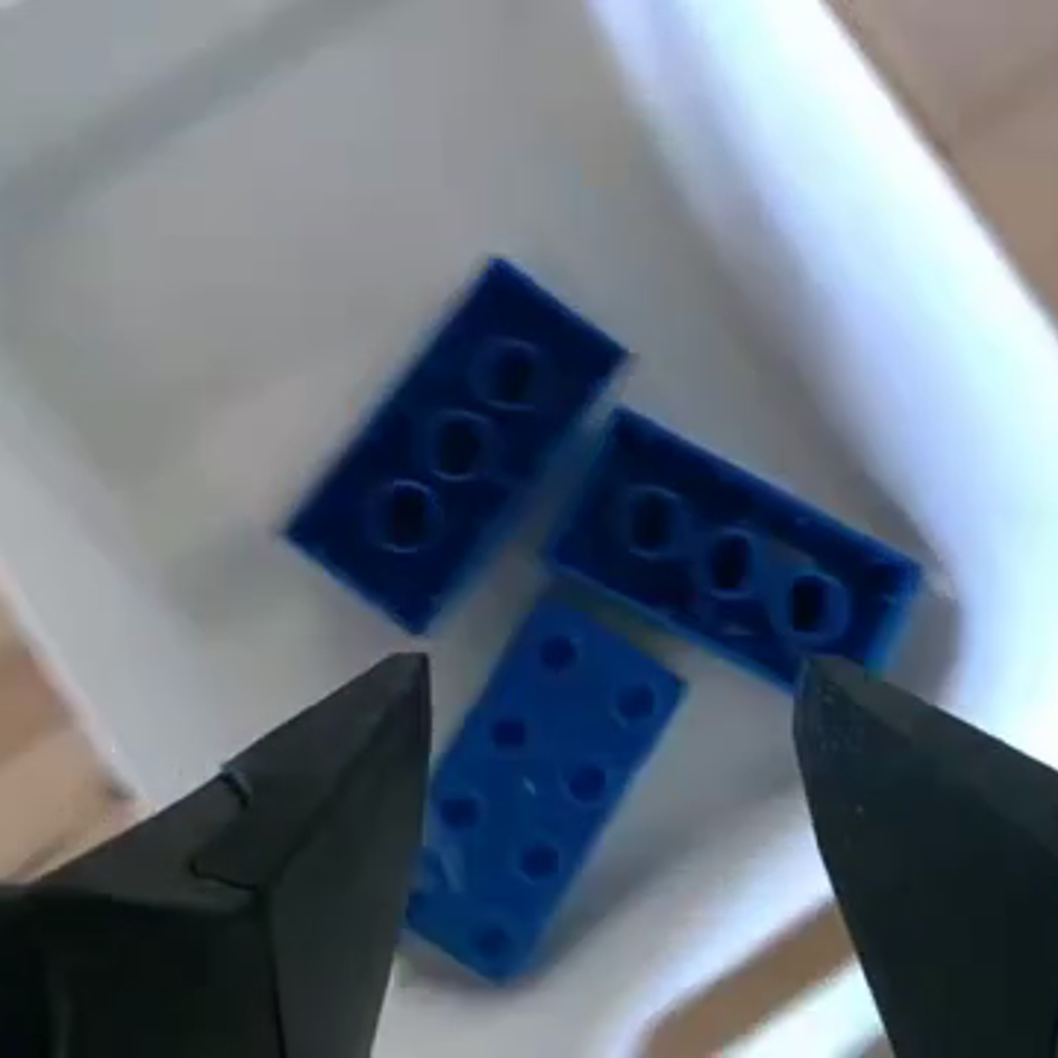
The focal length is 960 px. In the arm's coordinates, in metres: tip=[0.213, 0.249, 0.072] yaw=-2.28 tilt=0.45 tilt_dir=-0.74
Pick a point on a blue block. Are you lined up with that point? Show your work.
Blue block: at (407, 512)
Going straight down, the gripper lands at: (594, 680)
Gap right in the picture ≈ -0.034 m
Gap up in the picture ≈ 0.030 m
Picture right, in the arm's axes = (cos(yaw), sin(yaw)) = (cos(-2.28), sin(-2.28)) = (-0.651, -0.759)
Picture up, in the arm's axes = (-sin(yaw), cos(yaw)) = (0.759, -0.651)
Move = gap right · picture right + gap up · picture up = -0.034 · (-0.651, -0.759) + 0.030 · (0.759, -0.651) = (0.045, 0.006) m
New position = tip + move = (0.213, 0.249) + (0.045, 0.006) = (0.258, 0.255) m
Distance to move = √(0.045² + 0.006²) = 0.045 m
Lined up (within 0.02 m)? 0.045 ≥ 0.02, so no
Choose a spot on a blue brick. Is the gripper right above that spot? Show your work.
Blue brick: at (689, 539)
Going straight down, the gripper lands at: (594, 680)
Gap right in the picture ≈ 0.017 m
Gap up in the picture ≈ 0.025 m
Picture right, in the arm's axes = (cos(yaw), sin(yaw)) = (cos(-2.28), sin(-2.28)) = (-0.651, -0.759)
Picture up, in the arm's axes = (-sin(yaw), cos(yaw)) = (0.759, -0.651)
Move = gap right · picture right + gap up · picture up = 0.017 · (-0.651, -0.759) + 0.025 · (0.759, -0.651) = (0.008, -0.029) m
New position = tip + move = (0.213, 0.249) + (0.008, -0.029) = (0.221, 0.220) m
Distance to move = √(0.008² + (-0.029)²) = 0.030 m
Lined up (within 0.02 m)? 0.030 ≥ 0.02, so no
